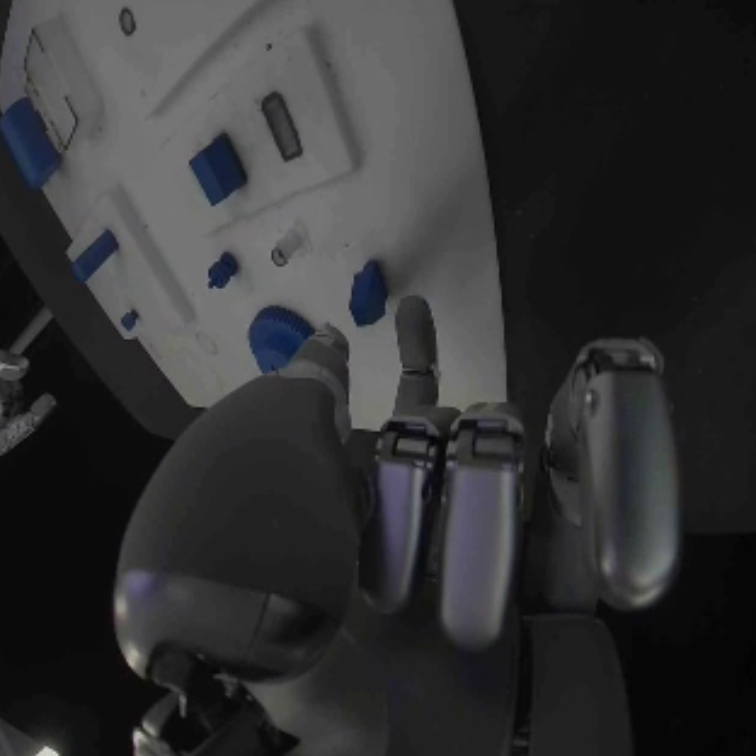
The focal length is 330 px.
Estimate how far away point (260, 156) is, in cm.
13.9
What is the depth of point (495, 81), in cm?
9.6
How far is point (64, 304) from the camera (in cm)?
42.6
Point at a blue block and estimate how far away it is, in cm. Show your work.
Pixel: (219, 168)
Edges: (206, 147), (231, 192)
Size in pixels = √((231 − 206)² + (192 − 147)²) = 51 px
Actual size ≈ 2.1 cm
Depth = focal length × actual size / size in pixels = 330 × 2.1 / 51 = 13.6 cm
